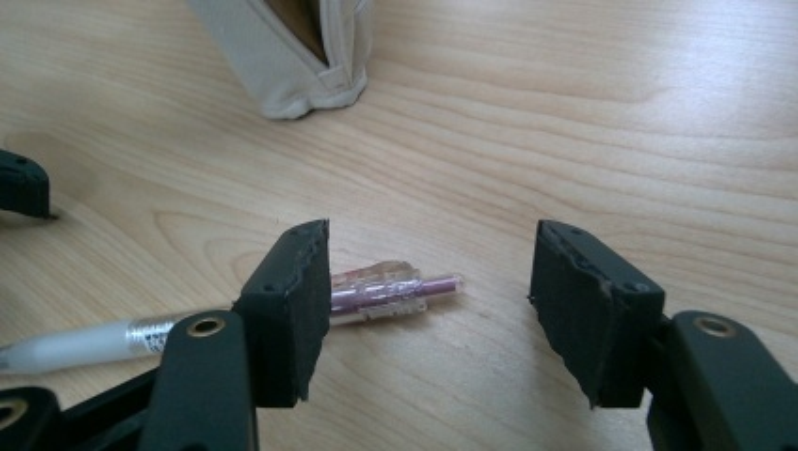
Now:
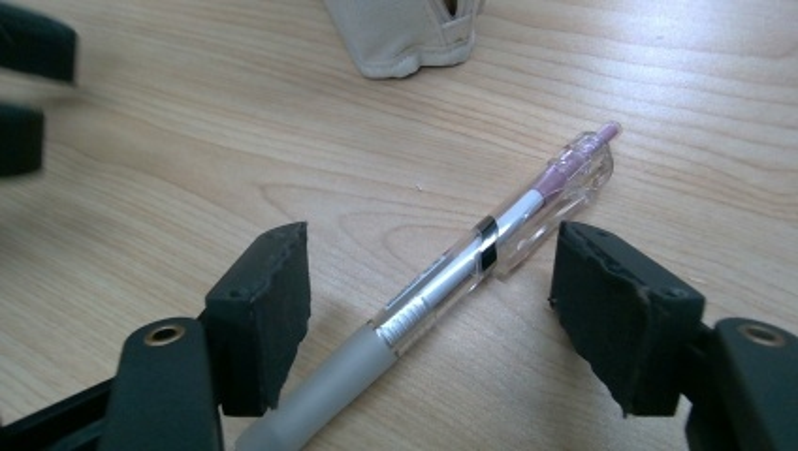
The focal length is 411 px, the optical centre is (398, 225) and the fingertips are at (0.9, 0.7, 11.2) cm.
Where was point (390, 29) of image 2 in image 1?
[269, 78]
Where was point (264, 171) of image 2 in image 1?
[162, 200]
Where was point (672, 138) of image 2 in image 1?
[510, 177]
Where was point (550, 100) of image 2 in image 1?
[414, 140]
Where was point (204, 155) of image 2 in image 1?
[122, 184]
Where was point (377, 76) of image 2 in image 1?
[273, 117]
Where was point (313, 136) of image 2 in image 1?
[209, 169]
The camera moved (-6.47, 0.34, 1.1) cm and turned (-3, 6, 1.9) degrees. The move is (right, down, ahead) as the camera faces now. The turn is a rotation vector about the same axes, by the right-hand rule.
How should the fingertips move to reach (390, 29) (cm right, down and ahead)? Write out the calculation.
Match in image 1: (269, 78)
Lens distortion: small
Without the rotation = (269, 78) rotated by (3, -6, -1.9) degrees = (211, 52)
Disparity in x = 211 - 390 = -179 px
Pixels from centre = 211 - 398 = -187 px
Depth = (focal length * move right - pixels from centre * move ahead) / disparity = (411 * (-6.47) - (-187) * 1.1) / (-179) = (-2659.17 - (-205.7)) / (-179) = -2453.47 / (-179) = 13.7 cm
Right of the camera = (x - centre x) * depth / focal length = (390 - 398) * 13.7 / 411 = -0.3 cm
Down from the camera = (y - centre y) * depth / focal length = (29 - 225) * 13.7 / 411 = -6.5 cm
Offset = (right, down, depth) - fingertips = (-0.3, -6.5, 13.7) - (0.9, 0.7, 11.2) = (-1.2, -7.2, 2.5) cm
If I closed now, would that point be between the fingertips? no
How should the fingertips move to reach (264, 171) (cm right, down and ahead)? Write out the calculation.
Match in image 1: (162, 200)
Lens distortion: small
Without the rotation = (162, 200) rotated by (3, -6, -1.9) degrees = (99, 185)
Disparity in x = 99 - 264 = -165 px
Pixels from centre = 99 - 398 = -299 px
Depth = (focal length * move right - pixels from centre * move ahead) / disparity = (411 * (-6.47) - (-299) * 1.1) / (-165) = (-2659.17 - (-328.9)) / (-165) = -2330.27 / (-165) = 14.1 cm
Right of the camera = (x - centre x) * depth / focal length = (264 - 398) * 14.1 / 411 = -4.6 cm
Down from the camera = (y - centre y) * depth / focal length = (171 - 225) * 14.1 / 411 = -1.9 cm
Offset = (right, down, depth) - fingertips = (-4.6, -1.9, 14.1) - (0.9, 0.7, 11.2) = (-5.5, -2.6, 2.9) cm
If I closed now, would that point be between the fingertips? no
